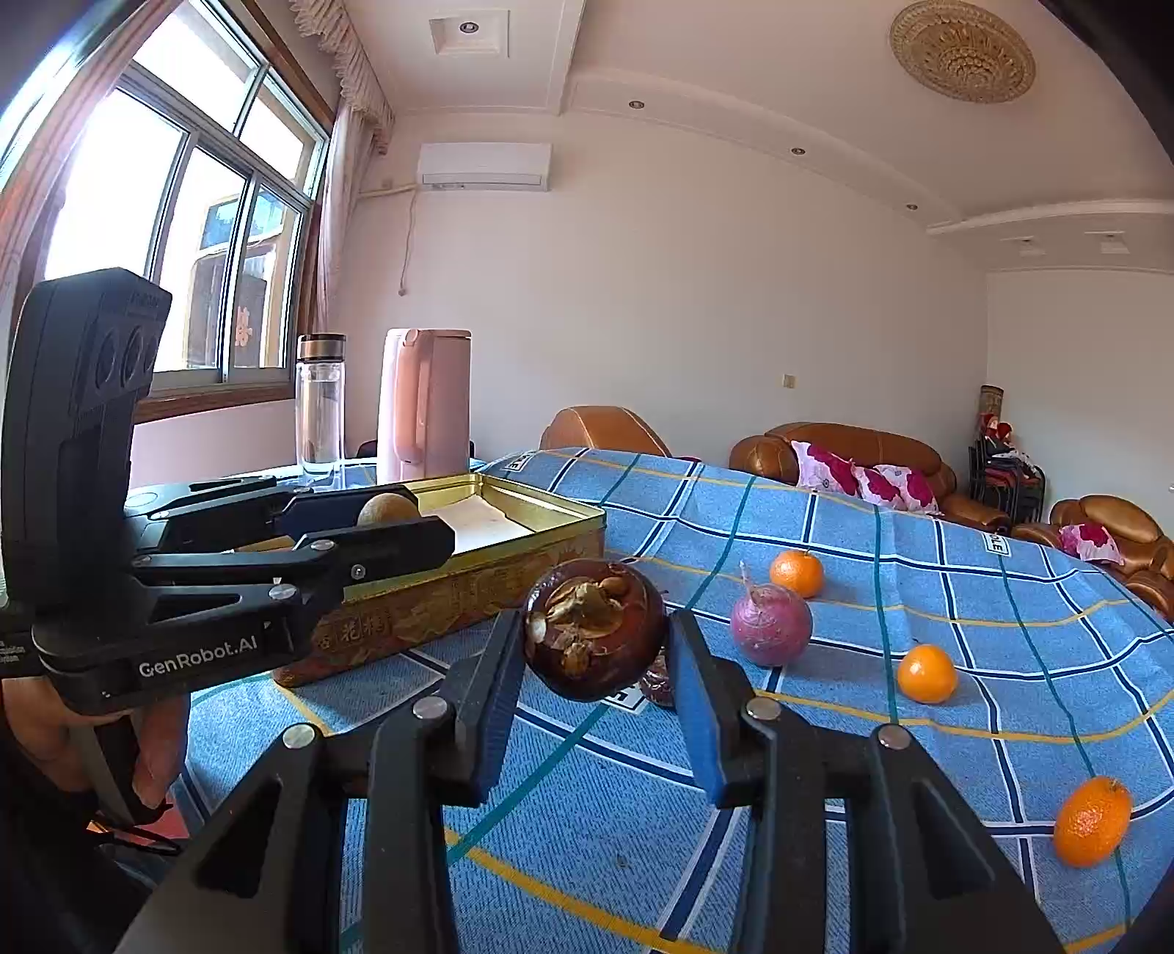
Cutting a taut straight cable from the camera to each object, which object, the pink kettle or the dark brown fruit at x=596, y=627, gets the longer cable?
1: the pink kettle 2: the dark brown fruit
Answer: 1
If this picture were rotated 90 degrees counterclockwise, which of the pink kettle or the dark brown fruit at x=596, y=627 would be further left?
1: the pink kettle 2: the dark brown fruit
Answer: 1
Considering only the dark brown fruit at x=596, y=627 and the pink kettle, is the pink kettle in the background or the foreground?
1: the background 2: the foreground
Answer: 1
